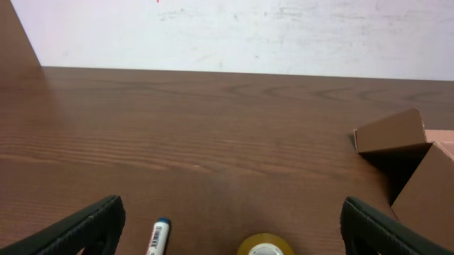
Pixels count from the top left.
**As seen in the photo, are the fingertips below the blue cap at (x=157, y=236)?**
No.

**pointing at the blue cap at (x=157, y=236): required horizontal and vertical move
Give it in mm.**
69 millimeters left / 121 millimeters down.

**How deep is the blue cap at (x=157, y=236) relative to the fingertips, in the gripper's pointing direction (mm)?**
83 millimeters.

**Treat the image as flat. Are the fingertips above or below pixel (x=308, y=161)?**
Below.

